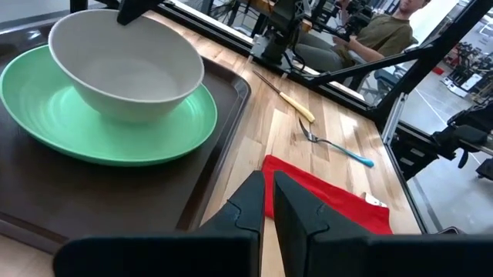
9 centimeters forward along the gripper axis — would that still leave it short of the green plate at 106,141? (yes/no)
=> yes
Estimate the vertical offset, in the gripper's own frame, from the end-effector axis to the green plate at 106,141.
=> The gripper's vertical error to the green plate at 106,141, expressed in its own frame, is 4.8 centimeters down.
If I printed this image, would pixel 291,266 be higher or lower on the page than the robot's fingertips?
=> Pixel 291,266 is lower in the image.
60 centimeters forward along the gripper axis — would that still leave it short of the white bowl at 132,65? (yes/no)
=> no
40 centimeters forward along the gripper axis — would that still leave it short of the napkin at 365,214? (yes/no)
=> no
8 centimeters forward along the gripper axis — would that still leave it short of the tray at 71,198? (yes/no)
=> yes
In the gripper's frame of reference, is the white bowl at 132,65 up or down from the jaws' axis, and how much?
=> For the arm to point straight at the white bowl at 132,65, its up/down shift in the gripper's frame is 3.6 centimeters up.
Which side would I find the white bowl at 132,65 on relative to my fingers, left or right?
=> Aligning the TCP with the white bowl at 132,65 requires a shift to the left.
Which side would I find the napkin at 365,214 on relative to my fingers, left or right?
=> Relative to the end effector, the napkin at 365,214 falls on the right.
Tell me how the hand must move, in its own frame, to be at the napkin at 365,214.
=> Using the gripper's own axes, the move from the fingertips to the napkin at 365,214 is 18.1 centimeters right, 19.6 centimeters down and 24.4 centimeters forward.
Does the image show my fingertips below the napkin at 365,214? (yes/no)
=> No.
